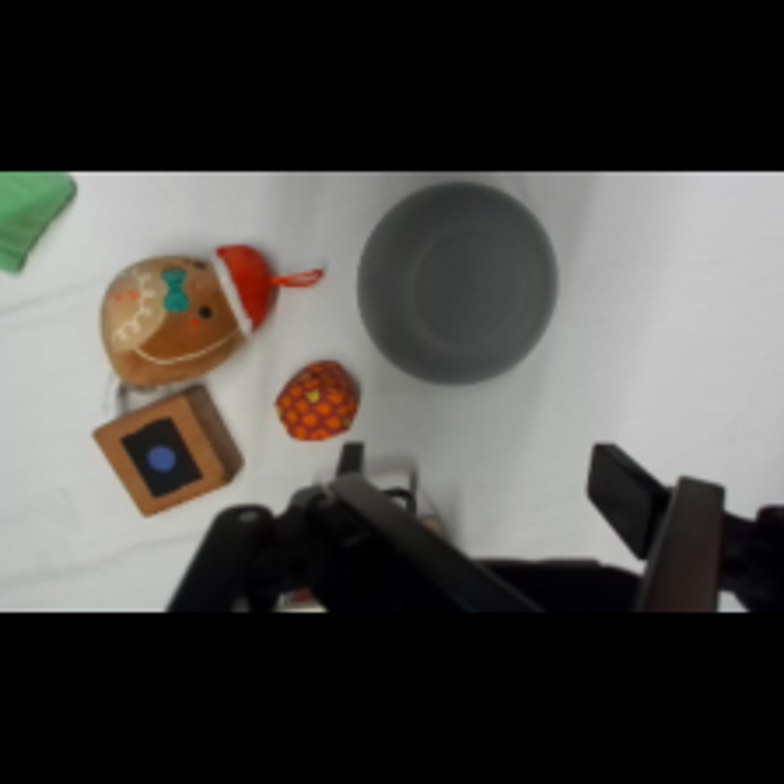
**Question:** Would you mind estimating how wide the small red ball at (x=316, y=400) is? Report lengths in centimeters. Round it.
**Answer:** 7 centimeters

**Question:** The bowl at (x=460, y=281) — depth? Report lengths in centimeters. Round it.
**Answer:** 32 centimeters

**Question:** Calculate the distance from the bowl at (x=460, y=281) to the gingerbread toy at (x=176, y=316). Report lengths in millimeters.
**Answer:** 207 millimeters

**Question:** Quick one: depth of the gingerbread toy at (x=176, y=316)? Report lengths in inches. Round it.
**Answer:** 12 inches

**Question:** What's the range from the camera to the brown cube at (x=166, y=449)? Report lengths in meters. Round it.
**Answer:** 0.36 meters

